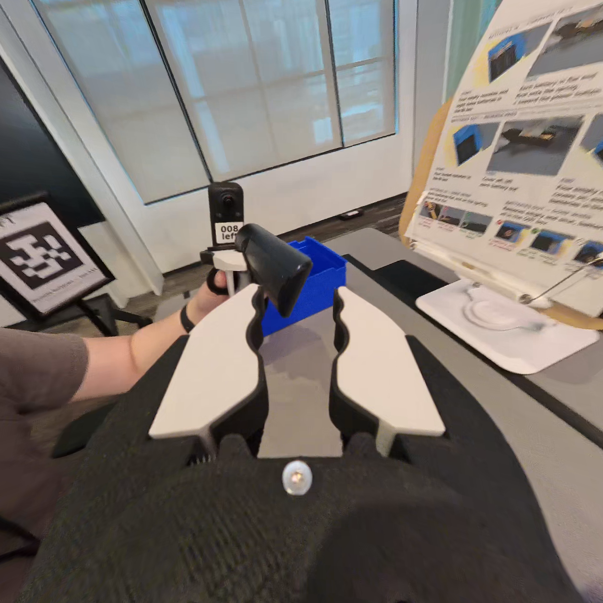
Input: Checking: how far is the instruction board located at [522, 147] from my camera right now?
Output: 0.30 m
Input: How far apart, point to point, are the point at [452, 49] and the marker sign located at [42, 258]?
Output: 3.75 m
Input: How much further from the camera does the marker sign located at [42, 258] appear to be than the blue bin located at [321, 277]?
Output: 0.23 m
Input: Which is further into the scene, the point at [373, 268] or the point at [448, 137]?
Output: The point at [373, 268]
